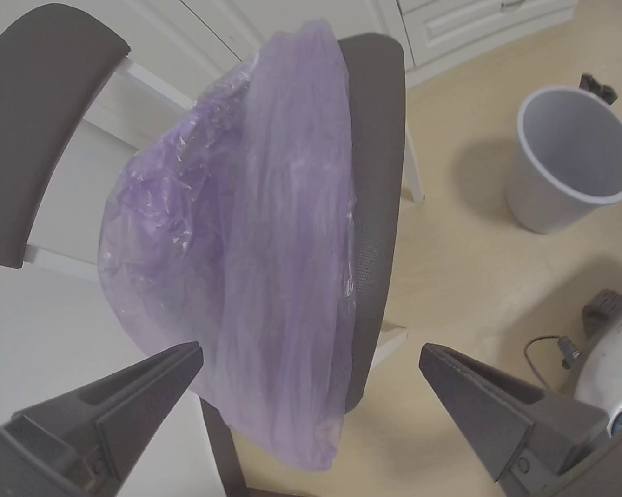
| the spot at pixel x=412, y=369 or the spot at pixel x=446, y=69 nearer camera | the spot at pixel x=412, y=369 |
| camera-to-spot at pixel x=403, y=39 distance | 18.8 inches |
| real distance the spot at pixel x=421, y=320 to the spot at pixel x=257, y=36 | 29.1 inches |
| range the spot at pixel x=412, y=369 to the spot at pixel x=446, y=69 | 34.6 inches |
